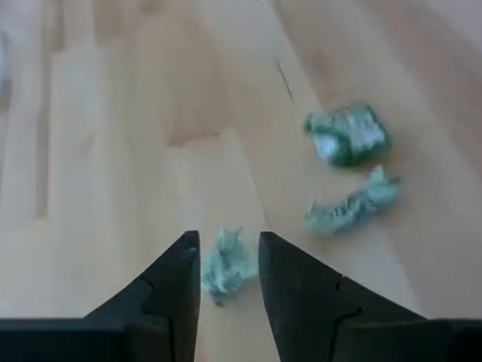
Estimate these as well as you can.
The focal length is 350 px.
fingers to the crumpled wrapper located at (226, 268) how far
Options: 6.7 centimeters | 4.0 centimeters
4.0 centimeters
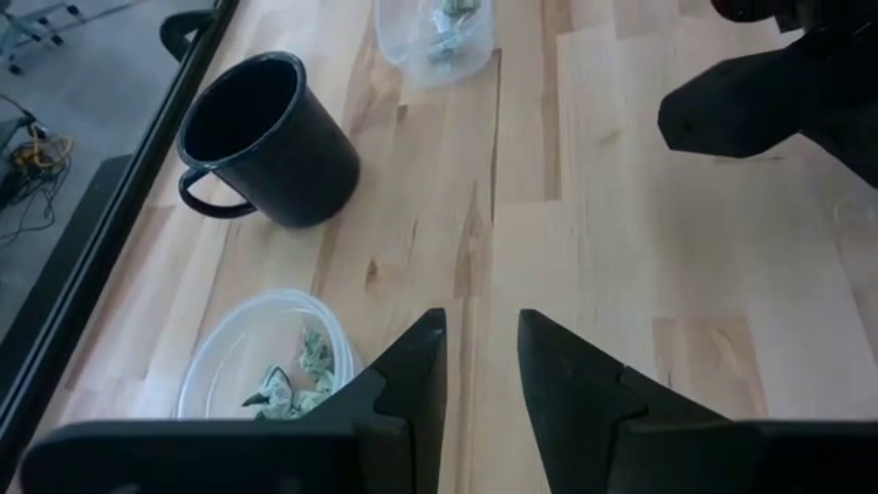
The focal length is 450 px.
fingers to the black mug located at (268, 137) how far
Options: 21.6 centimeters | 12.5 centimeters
21.6 centimeters
